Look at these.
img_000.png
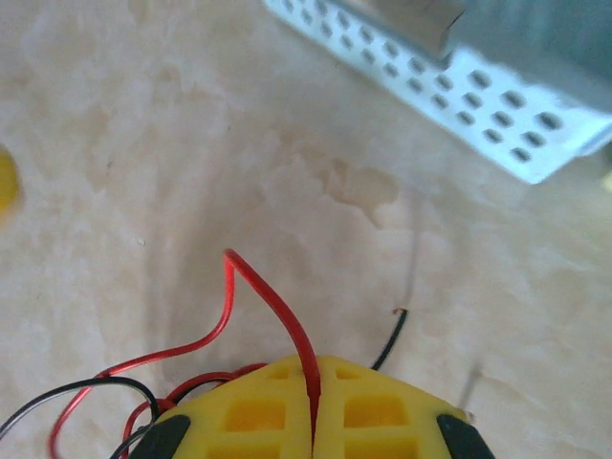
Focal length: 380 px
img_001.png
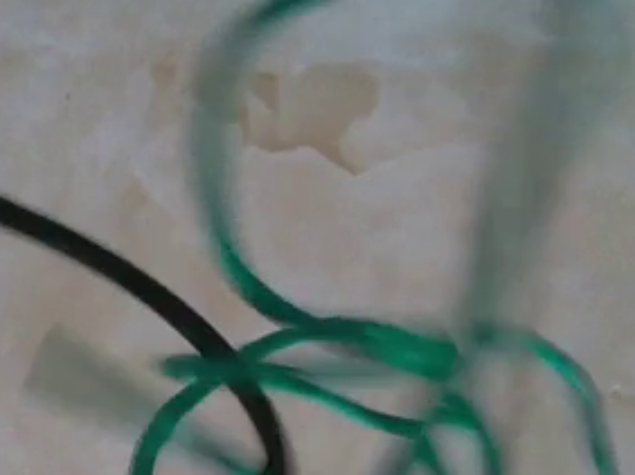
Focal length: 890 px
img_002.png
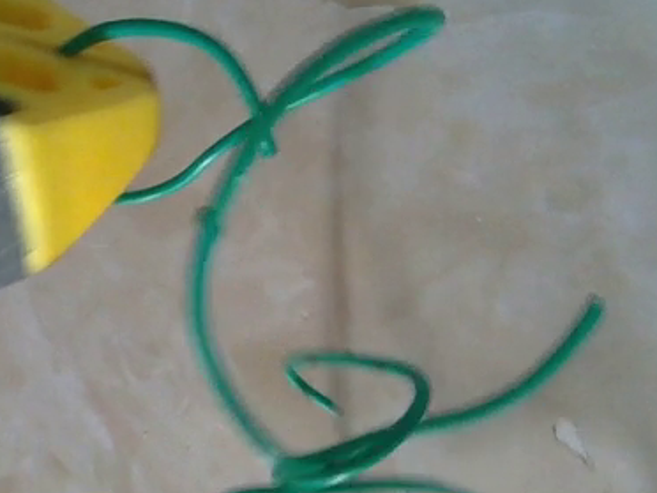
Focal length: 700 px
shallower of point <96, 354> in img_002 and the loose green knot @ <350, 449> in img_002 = The loose green knot @ <350, 449> in img_002.
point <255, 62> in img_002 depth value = 8.2 inches.
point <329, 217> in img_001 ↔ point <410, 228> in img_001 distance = 0.9 inches.
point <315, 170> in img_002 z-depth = 7.7 inches.
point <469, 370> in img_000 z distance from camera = 6.7 inches.
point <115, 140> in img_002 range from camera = 5.0 inches.
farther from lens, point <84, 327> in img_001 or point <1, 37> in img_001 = Point <1, 37> in img_001.
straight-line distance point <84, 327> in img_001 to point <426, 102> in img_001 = 4.4 inches.
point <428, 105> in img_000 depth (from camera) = 7.4 inches.
